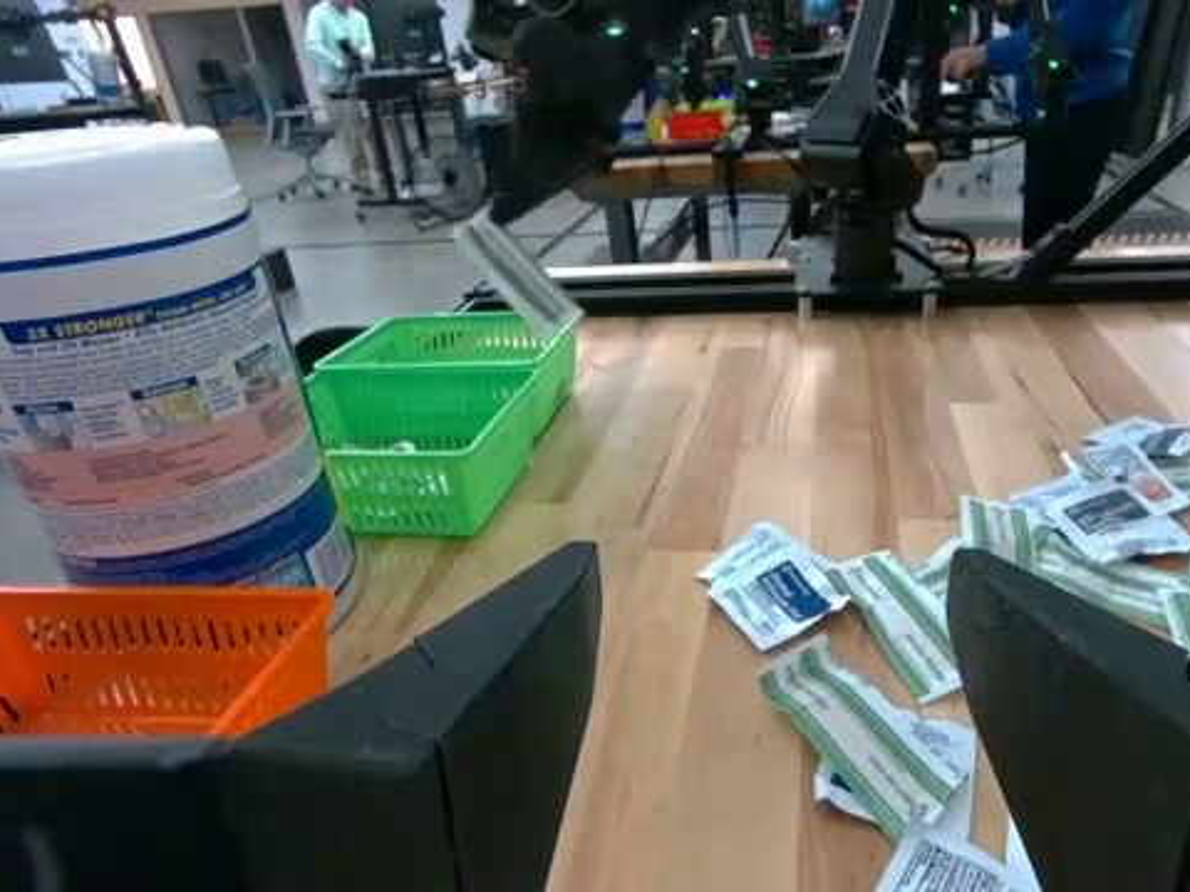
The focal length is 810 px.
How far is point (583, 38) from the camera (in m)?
0.433
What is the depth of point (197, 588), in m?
0.317
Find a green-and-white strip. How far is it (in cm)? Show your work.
Location: (836, 707)
Endpoints: (780, 657), (937, 816)
Apparent span = sqrt((937 - 780)**2 + (816 - 657)**2) = 223 px
Real span ~ 8.6 cm
Distance from the camera = focal length * real span / apparent span = 810 * 8.6 / 223 = 31.2 cm
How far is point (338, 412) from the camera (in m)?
0.526
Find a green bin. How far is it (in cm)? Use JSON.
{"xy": [427, 424], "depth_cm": 52.5}
